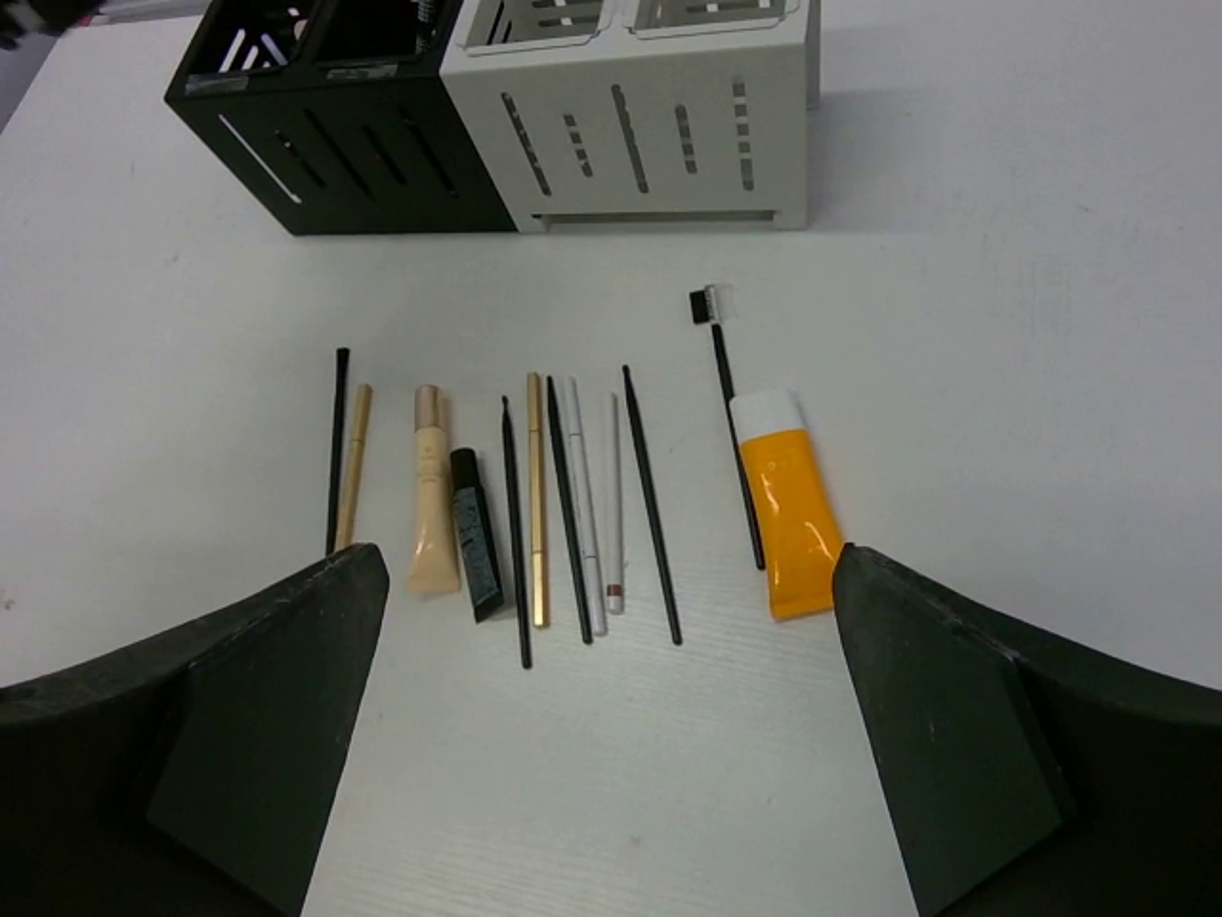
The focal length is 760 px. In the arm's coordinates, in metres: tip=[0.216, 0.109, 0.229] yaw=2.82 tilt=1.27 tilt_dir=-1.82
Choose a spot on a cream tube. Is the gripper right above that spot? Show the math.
Cream tube: pixel (426, 509)
Going straight down, the gripper lands at: (728, 688)
Gap right in the picture ≈ -0.160 m
Gap up in the picture ≈ 0.100 m
Picture right, in the arm's axes = (cos(yaw), sin(yaw)) = (cos(2.82), sin(2.82)) = (-0.949, 0.316)
Picture up, in the arm's axes = (-sin(yaw), cos(yaw)) = (-0.316, -0.949)
Move = gap right * picture right + gap up * picture up = -0.160 * (-0.949, 0.316) + 0.100 * (-0.316, -0.949) = (0.120, -0.145) m
New position = tip + move = (0.216, 0.109) + (0.120, -0.145) = (0.336, -0.036) m
Distance to move = sqrt(0.120^2 + (-0.145)^2) = 0.188 m
Lined up (within 0.02 m)? 0.188 >= 0.02, so no
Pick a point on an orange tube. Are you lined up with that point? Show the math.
Orange tube: pixel (787, 501)
Going straight down, the gripper lands at: (728, 688)
Gap right in the picture ≈ 0.036 m
Gap up in the picture ≈ 0.087 m
Picture right, in the arm's axes = (cos(yaw), sin(yaw)) = (cos(2.82), sin(2.82)) = (-0.949, 0.316)
Picture up, in the arm's axes = (-sin(yaw), cos(yaw)) = (-0.316, -0.949)
Move = gap right * picture right + gap up * picture up = 0.036 * (-0.949, 0.316) + 0.087 * (-0.316, -0.949) = (-0.062, -0.071) m
New position = tip + move = (0.216, 0.109) + (-0.062, -0.071) = (0.154, 0.038) m
Distance to move = sqrt((-0.062)^2 + (-0.071)^2) = 0.094 m
Lined up (within 0.02 m)? 0.094 >= 0.02, so no
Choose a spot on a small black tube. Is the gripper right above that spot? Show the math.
Small black tube: pixel (472, 535)
Going straight down, the gripper lands at: (728, 688)
Gap right in the picture ≈ -0.130 m
Gap up in the picture ≈ 0.081 m
Picture right, in the arm's axes = (cos(yaw), sin(yaw)) = (cos(2.82), sin(2.82)) = (-0.949, 0.316)
Picture up, in the arm's axes = (-sin(yaw), cos(yaw)) = (-0.316, -0.949)
Move = gap right * picture right + gap up * picture up = -0.130 * (-0.949, 0.316) + 0.081 * (-0.316, -0.949) = (0.098, -0.118) m
New position = tip + move = (0.216, 0.109) + (0.098, -0.118) = (0.314, -0.009) m
Distance to move = sqrt(0.098^2 + (-0.118)^2) = 0.153 m
Lined up (within 0.02 m)? 0.153 >= 0.02, so no
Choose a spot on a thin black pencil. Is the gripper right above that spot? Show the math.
Thin black pencil: pixel (338, 449)
Going straight down, the gripper lands at: (728, 688)
Gap right in the picture ≈ -0.232 m
Gap up in the picture ≈ 0.149 m
Picture right, in the arm's axes = (cos(yaw), sin(yaw)) = (cos(2.82), sin(2.82)) = (-0.949, 0.316)
Picture up, in the arm's axes = (-sin(yaw), cos(yaw)) = (-0.316, -0.949)
Move = gap right * picture right + gap up * picture up = -0.232 * (-0.949, 0.316) + 0.149 * (-0.316, -0.949) = (0.173, -0.215) m
New position = tip + move = (0.216, 0.109) + (0.173, -0.215) = (0.389, -0.106) m
Distance to move = sqrt(0.173^2 + (-0.215)^2) = 0.276 m
Lined up (within 0.02 m)? 0.276 >= 0.02, so no
